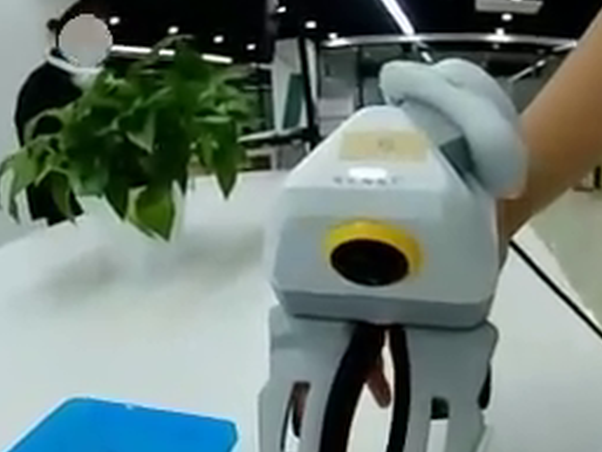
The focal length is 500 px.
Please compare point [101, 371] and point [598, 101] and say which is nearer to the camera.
point [598, 101]
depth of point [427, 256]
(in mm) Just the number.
137
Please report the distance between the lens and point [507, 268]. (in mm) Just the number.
610
